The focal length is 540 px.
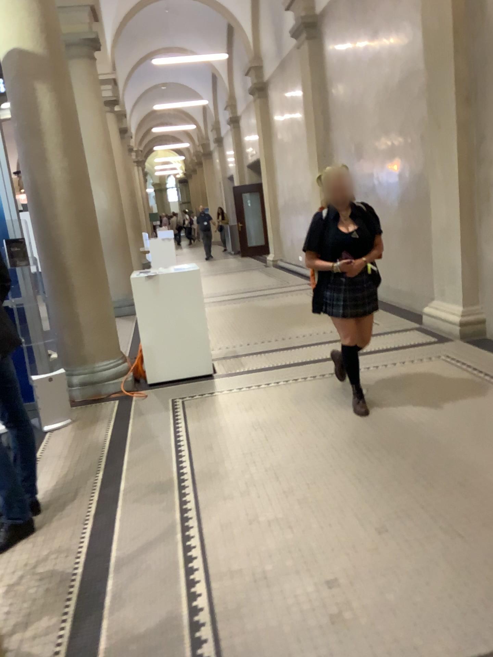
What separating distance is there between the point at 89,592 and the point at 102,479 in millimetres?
1000

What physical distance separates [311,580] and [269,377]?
2.65 m

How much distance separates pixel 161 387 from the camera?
4.82m

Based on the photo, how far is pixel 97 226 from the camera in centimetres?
480

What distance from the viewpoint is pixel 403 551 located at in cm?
224

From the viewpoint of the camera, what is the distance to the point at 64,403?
417cm

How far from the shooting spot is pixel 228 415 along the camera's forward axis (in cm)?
399

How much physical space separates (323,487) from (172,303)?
2.42 meters

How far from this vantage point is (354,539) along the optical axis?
93.0 inches

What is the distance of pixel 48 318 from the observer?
14.8ft

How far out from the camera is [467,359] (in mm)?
4566

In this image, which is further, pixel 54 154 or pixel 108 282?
pixel 108 282

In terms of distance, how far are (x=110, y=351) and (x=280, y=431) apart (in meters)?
2.02

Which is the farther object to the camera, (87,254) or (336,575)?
(87,254)

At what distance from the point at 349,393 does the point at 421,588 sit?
7.16ft

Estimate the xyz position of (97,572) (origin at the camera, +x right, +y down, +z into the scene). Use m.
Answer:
(-0.65, 1.06, 2.34)

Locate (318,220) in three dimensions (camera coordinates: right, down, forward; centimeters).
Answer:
(48, -71, 365)

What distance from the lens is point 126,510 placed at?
9.18 ft

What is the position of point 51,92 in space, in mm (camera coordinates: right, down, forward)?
(-1557, -1859, 4305)

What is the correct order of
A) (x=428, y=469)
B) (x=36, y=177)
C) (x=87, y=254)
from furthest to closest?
(x=87, y=254), (x=36, y=177), (x=428, y=469)

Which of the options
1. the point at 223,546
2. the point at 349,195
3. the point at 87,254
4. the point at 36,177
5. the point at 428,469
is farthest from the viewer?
the point at 87,254

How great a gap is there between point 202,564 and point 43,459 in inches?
65.9

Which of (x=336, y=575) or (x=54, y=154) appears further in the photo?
(x=54, y=154)
